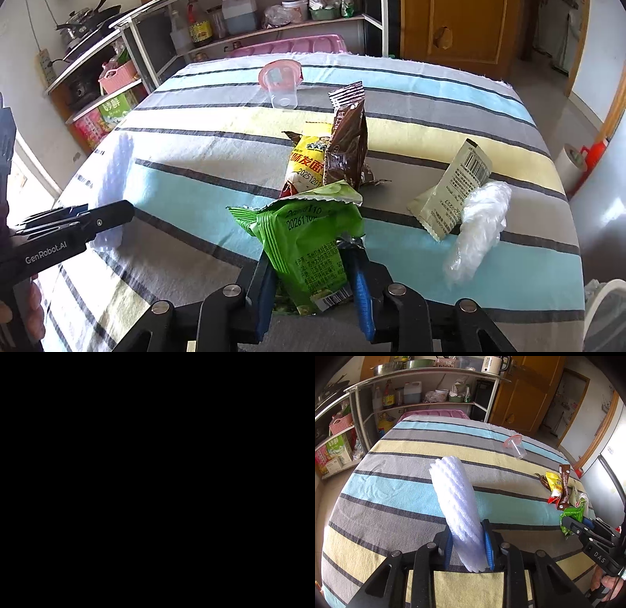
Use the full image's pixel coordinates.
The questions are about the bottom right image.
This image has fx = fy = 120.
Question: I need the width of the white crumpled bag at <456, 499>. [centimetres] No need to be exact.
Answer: approx. 3 centimetres

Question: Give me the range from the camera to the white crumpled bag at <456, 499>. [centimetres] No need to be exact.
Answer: approx. 10 centimetres

